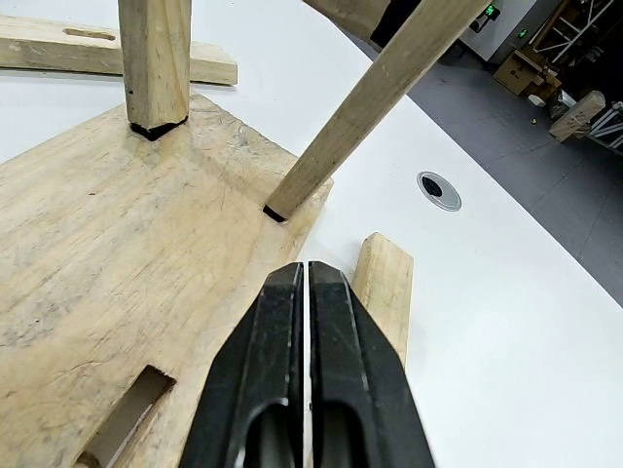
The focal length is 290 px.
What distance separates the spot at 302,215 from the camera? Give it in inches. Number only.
7
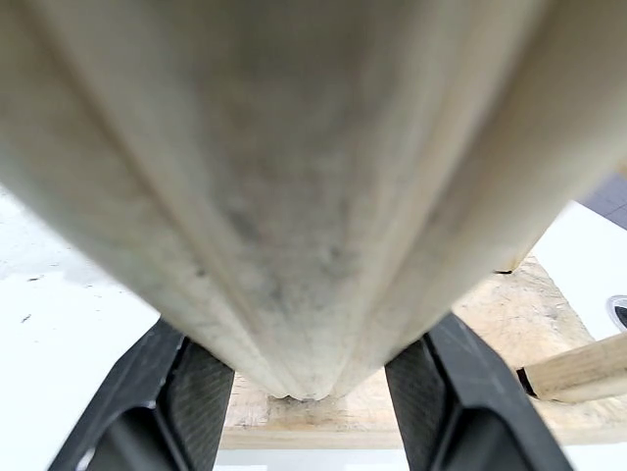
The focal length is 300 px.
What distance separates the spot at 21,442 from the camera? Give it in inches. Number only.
5
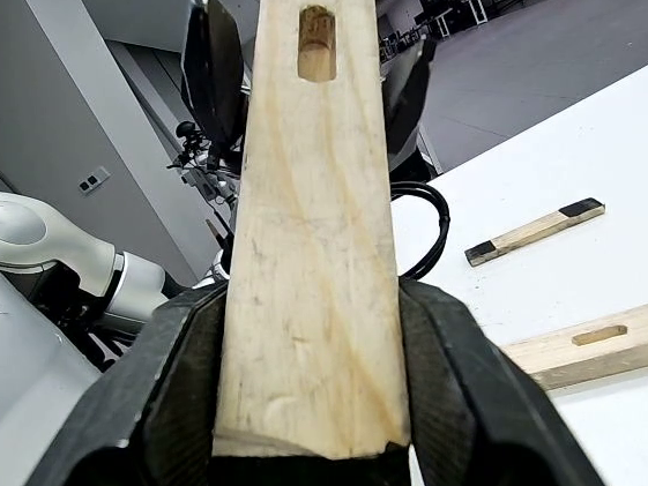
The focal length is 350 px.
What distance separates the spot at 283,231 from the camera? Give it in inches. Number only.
3
